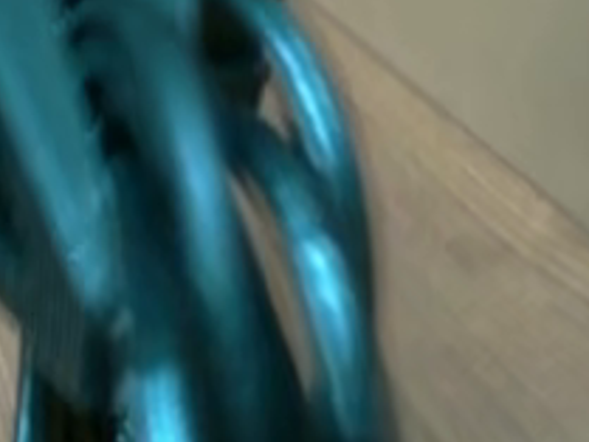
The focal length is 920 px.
pixel <218, 364> depth estimate:
0.076 metres
pixel <74, 302> z-depth:
0.081 metres
pixel <9, 122> distance from lens:
0.086 metres
range to pixel <176, 204>:
0.081 metres
pixel <43, 173> depth value:
0.084 metres
range to pixel <153, 161>:
0.084 metres
lens-to-pixel <221, 232> distance:
0.079 metres
